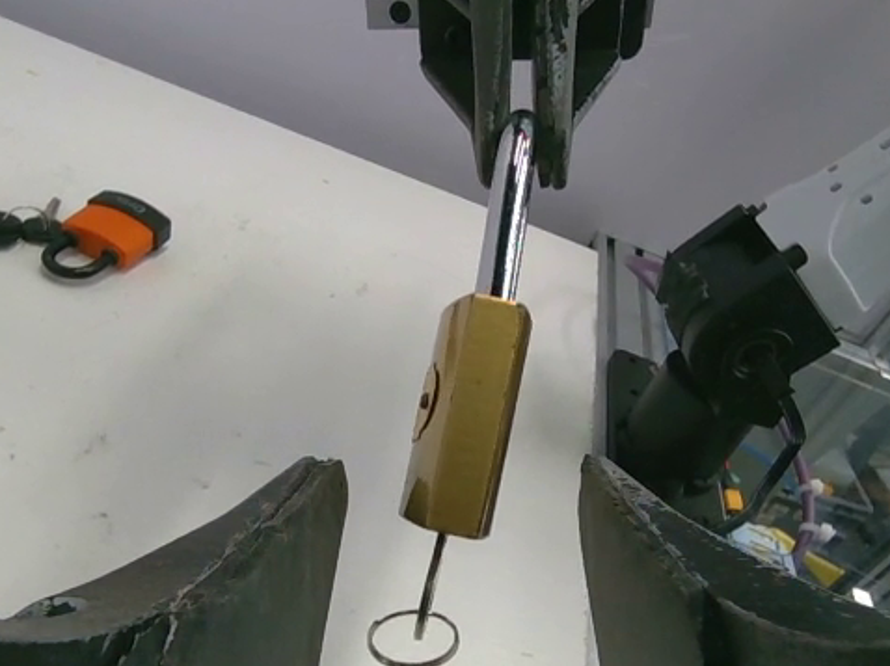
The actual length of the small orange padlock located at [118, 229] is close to 70mm.
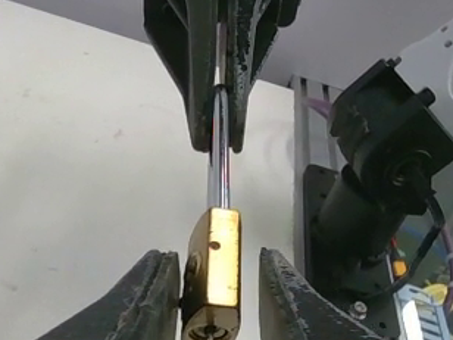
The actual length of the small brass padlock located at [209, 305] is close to 29mm.
